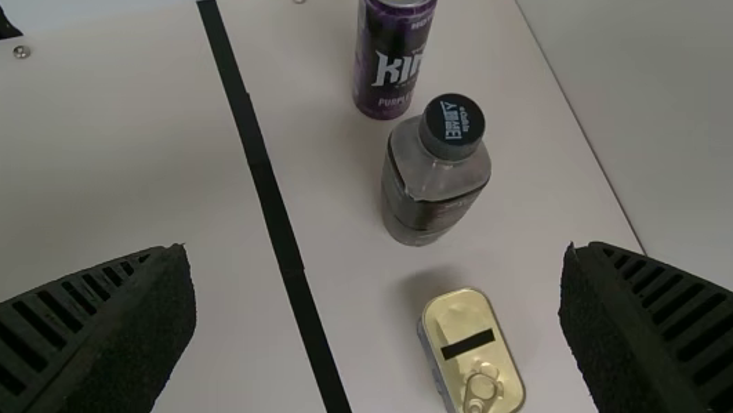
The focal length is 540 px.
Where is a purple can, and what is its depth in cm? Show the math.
Position in the image: (395, 32)
Edges: (357, 32), (426, 37)
Size in the image = sqrt((426 - 357)^2 + (37 - 32)^2) = 69 px
Real size ≈ 5.3 cm
Distance = focal length * real size / size in the image = 540 * 5.3 / 69 = 41.5 cm
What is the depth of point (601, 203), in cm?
52.3
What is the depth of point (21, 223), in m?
0.435
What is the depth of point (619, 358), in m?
0.081
